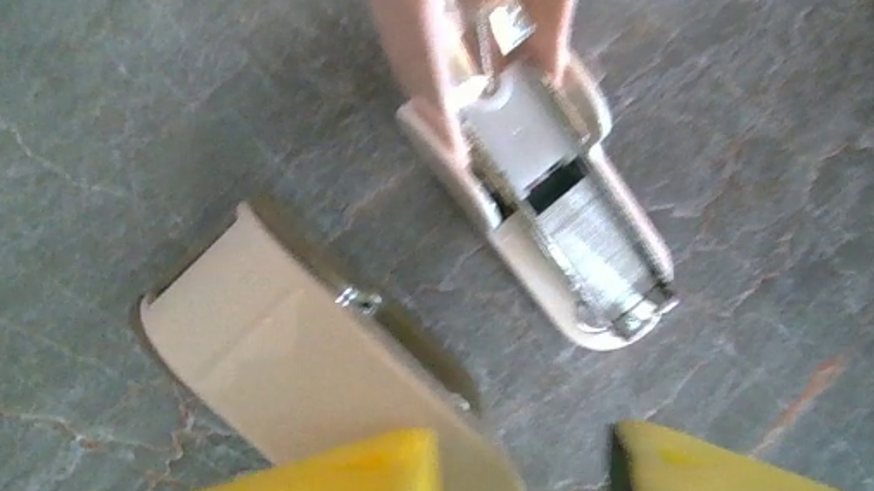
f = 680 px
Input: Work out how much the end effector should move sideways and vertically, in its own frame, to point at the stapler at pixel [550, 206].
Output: 0.6 centimetres right, 2.1 centimetres up
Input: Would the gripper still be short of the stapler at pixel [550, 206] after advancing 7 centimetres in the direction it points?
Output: no
